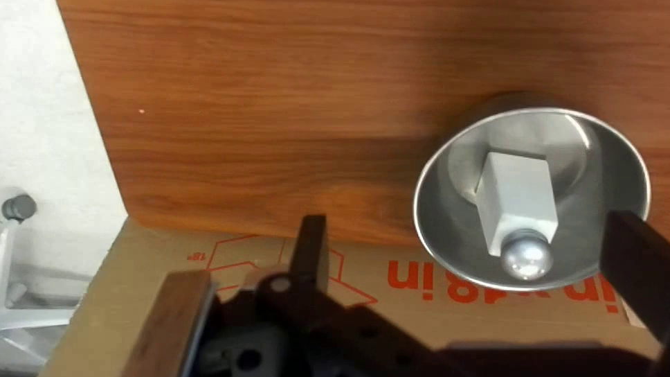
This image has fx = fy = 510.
Report the depth value at the pale-grey shaker at (517, 205). Report lengths in millimetres. Digits only.
Answer:
267
Report the depth value at pixel (489, 302). Report lengths in millimetres. Digits only.
Answer:
332
Report the depth value at pixel (617, 185). Report lengths in millimetres. Digits only.
Answer:
263
Report the depth value at the metal pot at (448, 217). Report lengths in millimetres. Digits only.
Answer:
305
Report the depth value at the table at (266, 52). Report lengths in millimetres. Digits only.
Answer:
288
Report the depth value at pixel (493, 364). Report lengths in millimetres. Digits only.
Answer:
90
